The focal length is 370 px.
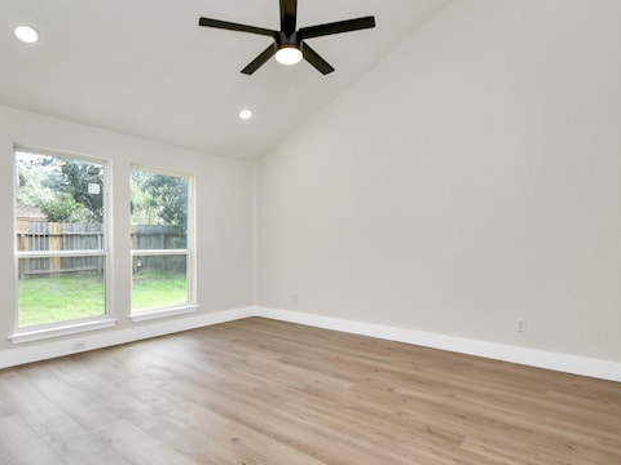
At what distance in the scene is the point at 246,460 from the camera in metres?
2.06

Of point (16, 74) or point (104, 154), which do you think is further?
point (104, 154)

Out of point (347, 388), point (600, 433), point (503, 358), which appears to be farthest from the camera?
point (503, 358)

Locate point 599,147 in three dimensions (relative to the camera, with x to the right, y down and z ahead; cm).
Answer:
(254, -74, 331)

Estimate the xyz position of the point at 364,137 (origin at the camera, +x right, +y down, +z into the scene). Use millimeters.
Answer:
(687, -1221, 4817)

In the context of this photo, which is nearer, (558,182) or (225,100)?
(558,182)

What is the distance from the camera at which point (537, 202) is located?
11.8 ft

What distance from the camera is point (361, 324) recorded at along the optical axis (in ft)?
15.8

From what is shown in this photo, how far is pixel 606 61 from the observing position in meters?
3.28

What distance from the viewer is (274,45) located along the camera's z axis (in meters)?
2.84

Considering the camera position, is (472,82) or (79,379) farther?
(472,82)

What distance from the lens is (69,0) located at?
2.82 m

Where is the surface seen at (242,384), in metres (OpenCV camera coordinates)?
(-0.58, 1.30, 3.17)

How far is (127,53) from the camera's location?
3.41m

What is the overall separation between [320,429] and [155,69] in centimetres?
354

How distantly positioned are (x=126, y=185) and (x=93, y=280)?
1.19 metres

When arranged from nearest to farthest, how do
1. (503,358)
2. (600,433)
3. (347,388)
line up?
(600,433)
(347,388)
(503,358)

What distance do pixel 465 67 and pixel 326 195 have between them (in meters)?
2.23

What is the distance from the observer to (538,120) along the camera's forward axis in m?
3.59

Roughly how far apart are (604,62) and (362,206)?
269 centimetres

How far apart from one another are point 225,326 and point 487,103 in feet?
14.1

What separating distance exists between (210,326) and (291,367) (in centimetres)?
215

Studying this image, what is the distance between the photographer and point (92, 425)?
2451mm
